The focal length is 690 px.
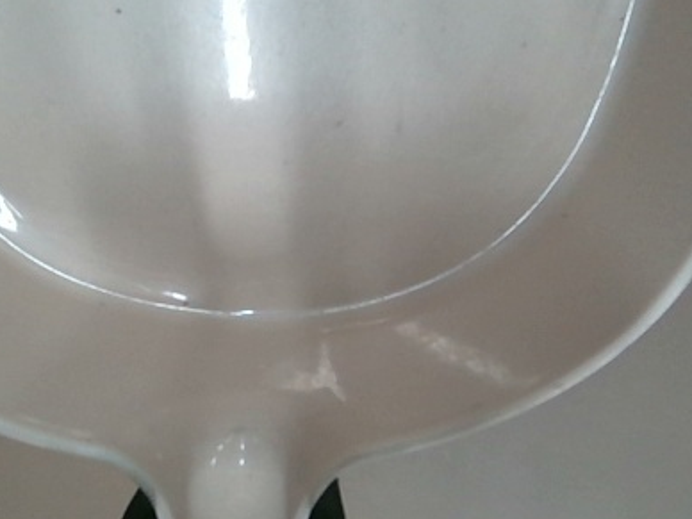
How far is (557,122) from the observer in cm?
20.0

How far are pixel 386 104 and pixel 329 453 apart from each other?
99 millimetres

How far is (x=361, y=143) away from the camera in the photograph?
201mm

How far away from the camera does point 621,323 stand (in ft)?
0.541

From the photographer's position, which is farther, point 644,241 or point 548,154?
point 548,154

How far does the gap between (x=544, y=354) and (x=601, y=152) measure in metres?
0.061

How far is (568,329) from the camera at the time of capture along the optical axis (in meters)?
0.173

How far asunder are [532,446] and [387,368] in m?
0.391

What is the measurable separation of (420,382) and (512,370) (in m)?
0.023

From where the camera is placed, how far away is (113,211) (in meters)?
0.199

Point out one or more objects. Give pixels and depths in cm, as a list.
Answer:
- beige dustpan [241,107]: 19.7 cm

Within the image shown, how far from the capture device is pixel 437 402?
16.9 centimetres

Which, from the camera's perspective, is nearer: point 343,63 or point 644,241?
point 644,241

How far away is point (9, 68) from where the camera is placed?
187 mm

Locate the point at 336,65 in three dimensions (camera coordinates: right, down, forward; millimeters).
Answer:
(-3, -55, 196)

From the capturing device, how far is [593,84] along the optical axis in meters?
0.197

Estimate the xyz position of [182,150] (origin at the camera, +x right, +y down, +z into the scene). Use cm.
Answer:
(-4.8, -3.2, 19.8)
